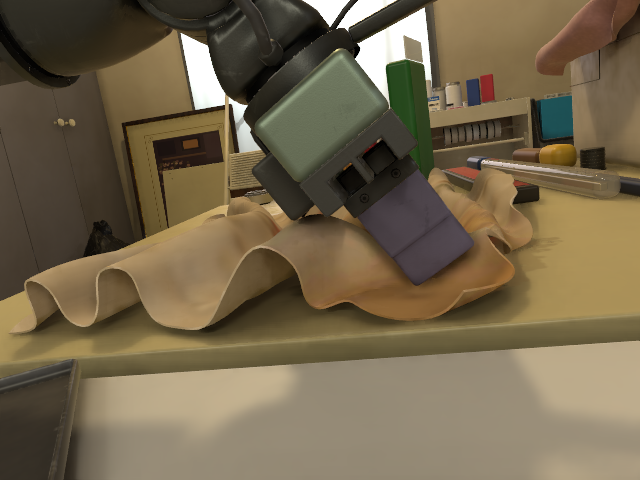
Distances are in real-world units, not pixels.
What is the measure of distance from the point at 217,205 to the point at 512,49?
6.180 feet

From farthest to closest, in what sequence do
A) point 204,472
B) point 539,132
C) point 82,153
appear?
point 82,153, point 539,132, point 204,472

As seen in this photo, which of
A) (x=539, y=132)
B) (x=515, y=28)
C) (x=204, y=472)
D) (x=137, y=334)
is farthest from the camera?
(x=515, y=28)

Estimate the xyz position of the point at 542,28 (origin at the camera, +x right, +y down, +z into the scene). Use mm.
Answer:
(1200, -1140, 2583)

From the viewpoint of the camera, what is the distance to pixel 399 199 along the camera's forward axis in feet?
0.799

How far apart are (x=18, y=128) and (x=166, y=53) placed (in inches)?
38.91

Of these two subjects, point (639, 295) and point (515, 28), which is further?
point (515, 28)

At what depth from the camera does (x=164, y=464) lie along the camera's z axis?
144 millimetres

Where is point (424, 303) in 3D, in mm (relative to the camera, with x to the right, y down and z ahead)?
(51, 31, 234)

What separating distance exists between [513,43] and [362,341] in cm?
284.8

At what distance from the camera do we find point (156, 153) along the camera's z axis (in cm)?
293.9

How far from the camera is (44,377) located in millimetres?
212

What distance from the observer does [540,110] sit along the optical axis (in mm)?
2295

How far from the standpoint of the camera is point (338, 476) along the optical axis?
0.419 ft

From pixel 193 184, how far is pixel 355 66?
2.814 meters

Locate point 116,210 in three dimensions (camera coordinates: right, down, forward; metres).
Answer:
(-1.297, -0.188, 3.054)

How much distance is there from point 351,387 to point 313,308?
0.297ft

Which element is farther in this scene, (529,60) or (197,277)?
(529,60)

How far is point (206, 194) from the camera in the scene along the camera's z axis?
2.880 metres

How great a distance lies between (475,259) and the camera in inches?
10.17

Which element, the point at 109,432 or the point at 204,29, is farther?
the point at 204,29

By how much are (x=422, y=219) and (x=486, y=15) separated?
109.93 inches

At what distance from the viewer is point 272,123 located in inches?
8.27
